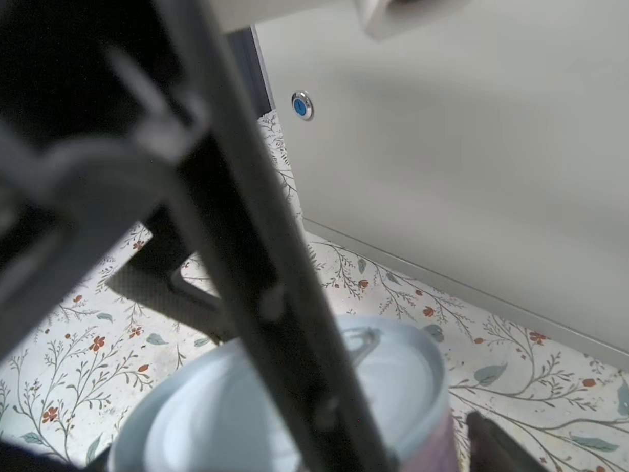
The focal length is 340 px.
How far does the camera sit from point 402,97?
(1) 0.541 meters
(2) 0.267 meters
(2) 0.267 meters
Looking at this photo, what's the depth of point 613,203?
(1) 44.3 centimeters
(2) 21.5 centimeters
(2) 21.5 centimeters
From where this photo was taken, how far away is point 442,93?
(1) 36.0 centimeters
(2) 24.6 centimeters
(2) 24.6 centimeters
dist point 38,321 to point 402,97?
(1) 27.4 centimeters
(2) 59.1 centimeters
(1) 27.4 centimeters
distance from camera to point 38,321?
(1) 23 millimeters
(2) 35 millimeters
(2) 35 millimeters
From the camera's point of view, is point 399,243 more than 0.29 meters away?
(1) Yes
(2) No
(1) Yes
